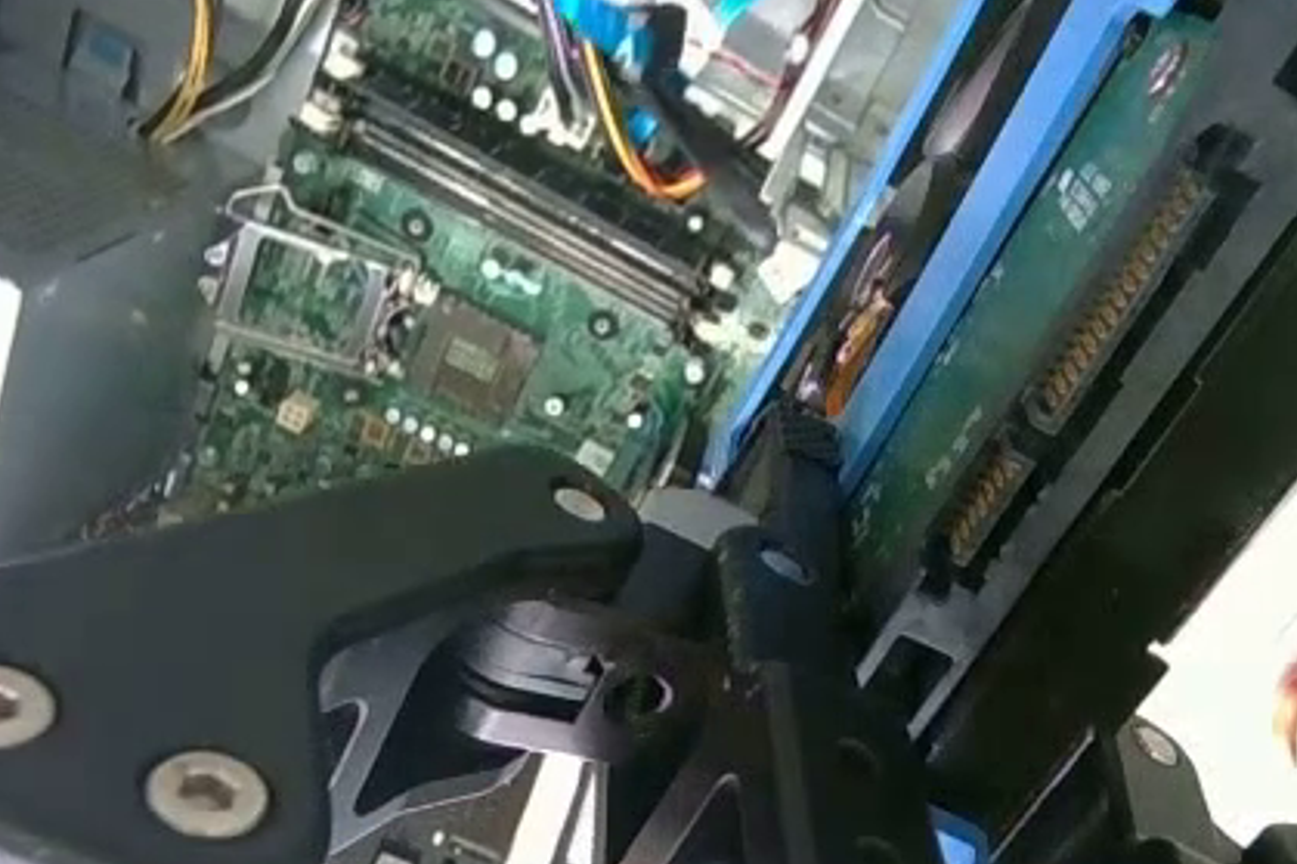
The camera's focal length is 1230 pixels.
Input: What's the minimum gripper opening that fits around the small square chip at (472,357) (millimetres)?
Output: About 42 mm.
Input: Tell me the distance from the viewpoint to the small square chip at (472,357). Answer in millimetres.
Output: About 470 mm.
